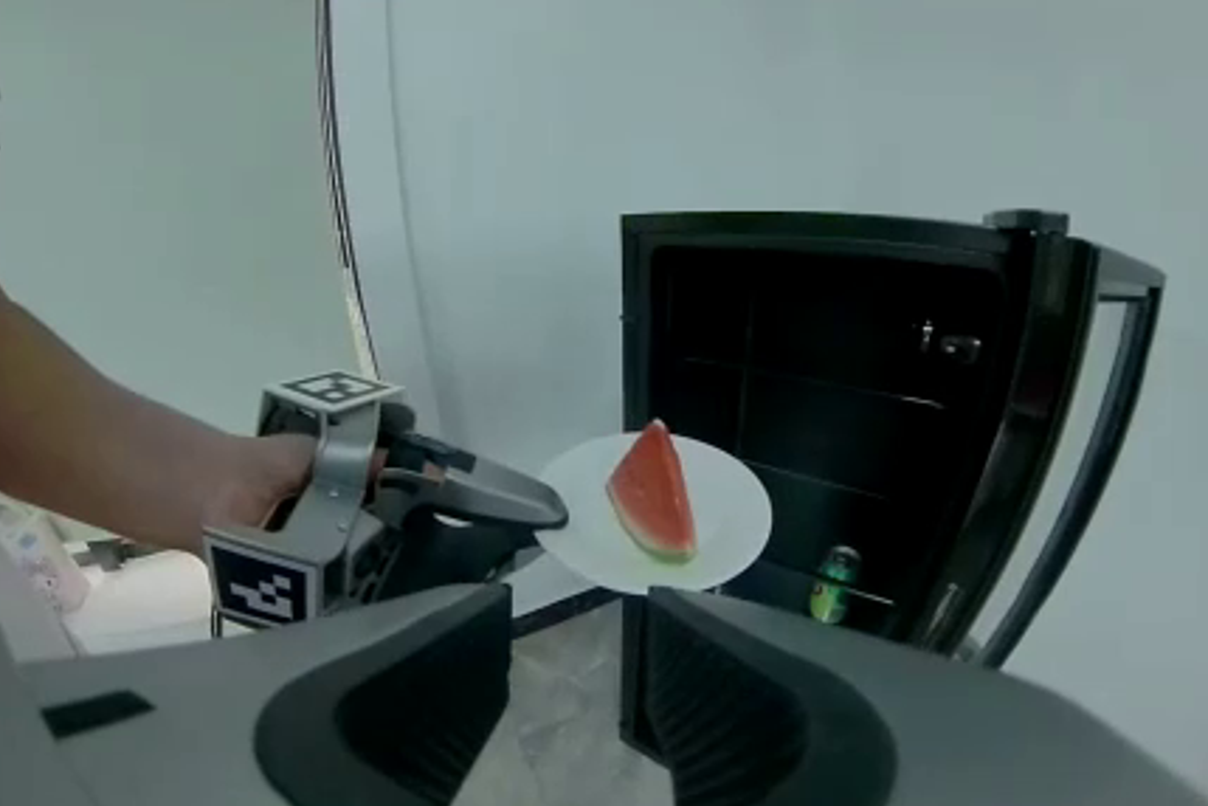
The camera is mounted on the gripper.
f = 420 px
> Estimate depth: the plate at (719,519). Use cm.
approx. 23.6 cm
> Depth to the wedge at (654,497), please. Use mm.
approx. 227 mm
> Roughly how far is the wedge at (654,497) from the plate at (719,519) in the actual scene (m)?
approx. 0.045 m
